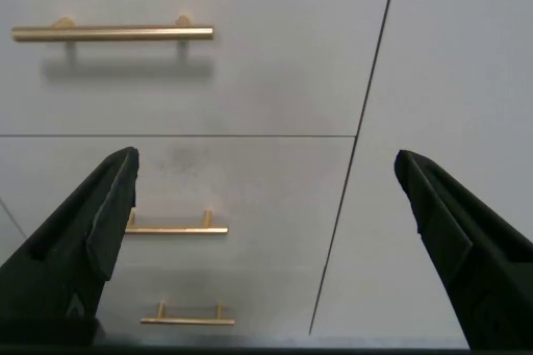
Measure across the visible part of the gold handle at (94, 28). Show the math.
True size ≈ 15.4 cm
Edges: (11, 30), (212, 27)
Apparent size = √((212 - 11)² + (30 - 27)²) = 201 px
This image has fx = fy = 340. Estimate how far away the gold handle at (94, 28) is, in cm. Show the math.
Depth = focal length · true size / apparent size = 340 · 15.4 / 201 = 26.0 cm
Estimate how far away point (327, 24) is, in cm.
29.3
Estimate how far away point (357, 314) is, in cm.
64.6
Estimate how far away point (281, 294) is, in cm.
58.3
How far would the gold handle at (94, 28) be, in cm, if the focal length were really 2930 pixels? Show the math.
Depth = focal length · true size / apparent size = 2930 · 15.4 / 201 = 224.5 cm
